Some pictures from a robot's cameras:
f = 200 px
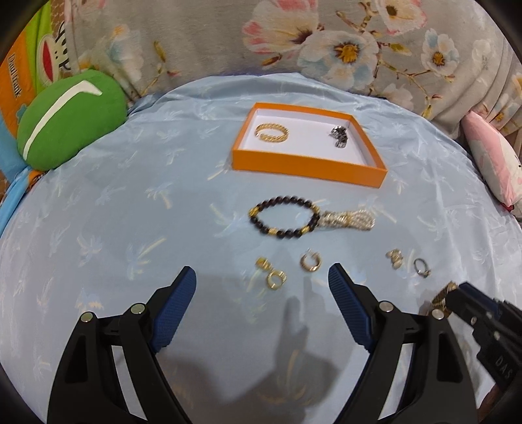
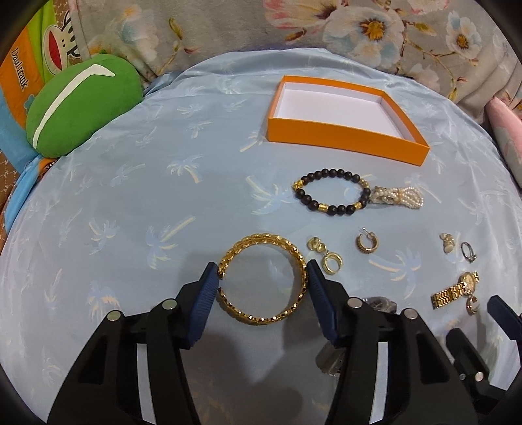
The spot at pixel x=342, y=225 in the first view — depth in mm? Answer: ~195 millimeters
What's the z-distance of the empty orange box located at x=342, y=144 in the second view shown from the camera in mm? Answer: ~207 millimeters
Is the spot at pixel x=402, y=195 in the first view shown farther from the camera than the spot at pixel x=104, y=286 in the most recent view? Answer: yes
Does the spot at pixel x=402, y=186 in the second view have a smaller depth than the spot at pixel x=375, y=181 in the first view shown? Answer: yes
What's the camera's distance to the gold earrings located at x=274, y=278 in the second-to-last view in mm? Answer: ~158 millimeters
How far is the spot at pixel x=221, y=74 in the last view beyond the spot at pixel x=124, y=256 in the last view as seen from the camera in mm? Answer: ~237 millimeters
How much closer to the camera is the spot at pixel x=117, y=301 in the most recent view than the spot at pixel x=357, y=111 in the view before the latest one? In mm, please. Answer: 268 millimeters
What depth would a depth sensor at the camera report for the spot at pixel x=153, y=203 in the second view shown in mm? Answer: ~172 millimeters
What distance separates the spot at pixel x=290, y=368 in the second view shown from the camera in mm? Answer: ~89 millimeters
